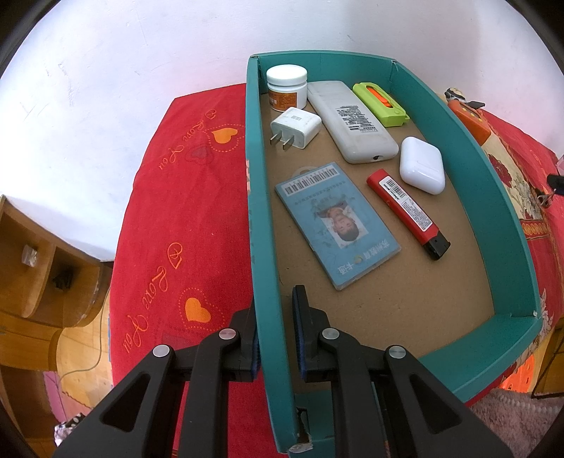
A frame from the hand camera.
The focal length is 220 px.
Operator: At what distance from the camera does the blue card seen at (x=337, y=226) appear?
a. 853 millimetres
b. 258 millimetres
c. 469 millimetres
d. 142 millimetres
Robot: d
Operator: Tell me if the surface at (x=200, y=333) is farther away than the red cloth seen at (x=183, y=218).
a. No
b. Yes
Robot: a
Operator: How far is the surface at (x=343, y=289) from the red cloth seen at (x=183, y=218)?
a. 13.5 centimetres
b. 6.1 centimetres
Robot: a
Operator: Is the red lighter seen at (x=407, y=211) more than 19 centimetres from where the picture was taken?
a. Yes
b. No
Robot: b
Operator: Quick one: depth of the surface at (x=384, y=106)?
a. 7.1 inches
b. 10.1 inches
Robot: a
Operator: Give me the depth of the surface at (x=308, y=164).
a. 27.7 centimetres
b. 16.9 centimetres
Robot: b
